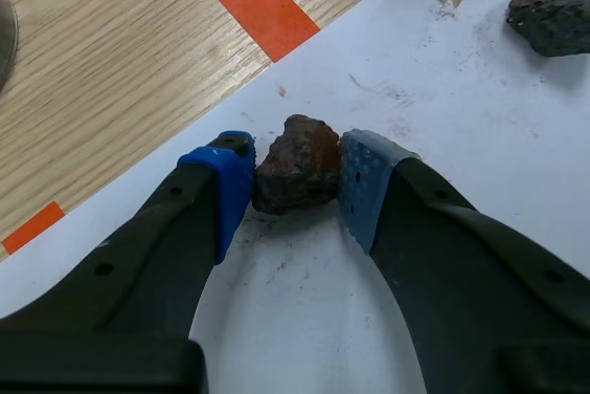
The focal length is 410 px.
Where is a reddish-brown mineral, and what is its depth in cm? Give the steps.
Position in the image: (300, 165)
Endpoints: (294, 208), (300, 114)
Apparent span = sqrt((300 - 294)**2 + (208 - 114)**2) = 94 px
True span ~ 3.0 cm
Distance = focal length * true span / apparent span = 410 * 3.0 / 94 = 13.1 cm
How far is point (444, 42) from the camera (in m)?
0.133
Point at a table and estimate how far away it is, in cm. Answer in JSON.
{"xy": [109, 69], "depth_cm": 13.8}
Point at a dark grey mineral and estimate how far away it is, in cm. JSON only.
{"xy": [554, 14], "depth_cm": 11.9}
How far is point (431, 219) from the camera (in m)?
0.093
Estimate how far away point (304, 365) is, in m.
0.108
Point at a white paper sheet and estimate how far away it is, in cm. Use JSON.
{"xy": [464, 132], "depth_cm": 12.4}
